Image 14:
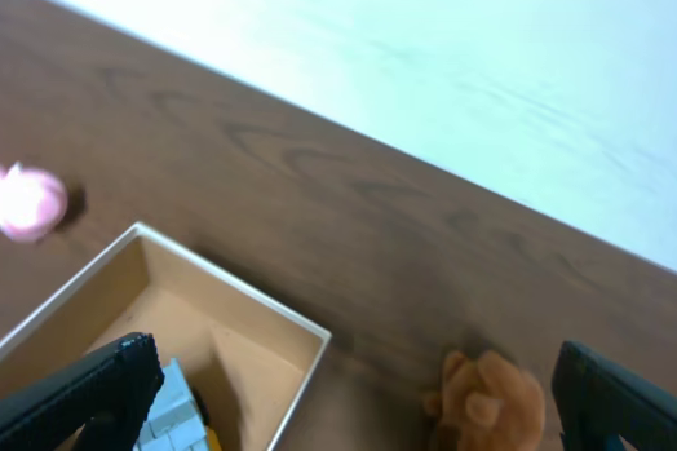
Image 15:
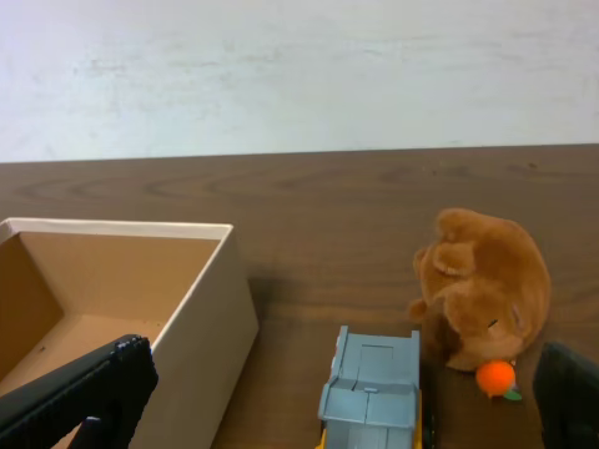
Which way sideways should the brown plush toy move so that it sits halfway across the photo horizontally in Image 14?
Left

